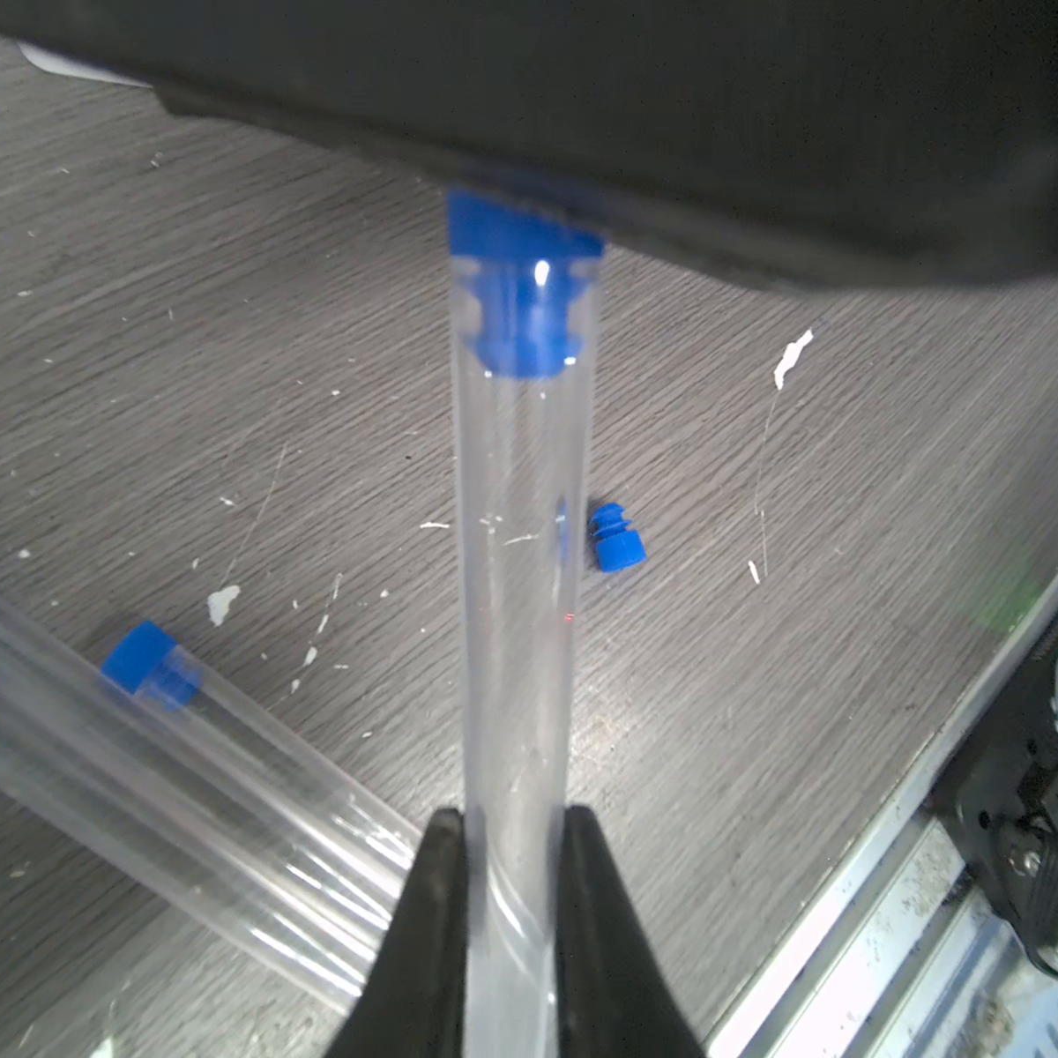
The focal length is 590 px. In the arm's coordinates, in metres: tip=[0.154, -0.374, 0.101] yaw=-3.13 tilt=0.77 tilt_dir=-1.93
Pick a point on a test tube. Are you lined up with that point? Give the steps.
Test tube: pixel (89, 787)
Going straight down, the gripper lands at: (398, 765)
Error right in the picture ≈ -0.078 m
Error up in the picture ≈ -0.001 m
Picture right, in the arm's axes = (cos(yaw), sin(yaw)) = (cos(-3.13), sin(-3.13)) = (-1.000, -0.012)
Picture up, in the arm's axes = (-sin(yaw), cos(yaw)) = (0.012, -1.000)
Move = error right × picture right + error up × picture up = -0.078 × (-1.000, -0.012) + (-0.001) × (0.012, -1.000) = (0.078, 0.002) m
New position = tip + move = (0.154, -0.374) + (0.078, 0.002) = (0.232, -0.372) m
Distance to move = √(0.078² + 0.002²) = 0.078 m
Lined up (within 0.02 m)? 0.078 ≥ 0.02, so no
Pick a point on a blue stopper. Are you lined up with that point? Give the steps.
Blue stopper: pixel (618, 545)
Going straight down, the gripper lands at: (398, 765)
Error right in the picture ≈ 0.070 m
Error up in the picture ≈ 0.063 m
Picture right, in the arm's axes = (cos(yaw), sin(yaw)) = (cos(-3.13), sin(-3.13)) = (-1.000, -0.012)
Picture up, in the arm's axes = (-sin(yaw), cos(yaw)) = (0.012, -1.000)
Move = error right × picture right + error up × picture up = 0.070 × (-1.000, -0.012) + 0.063 × (0.012, -1.000) = (-0.069, -0.064) m
New position = tip + move = (0.154, -0.374) + (-0.069, -0.064) = (0.085, -0.438) m
Distance to move = √((-0.069)² + (-0.064)²) = 0.094 m
Lined up (within 0.02 m)? 0.094 ≥ 0.02, so no
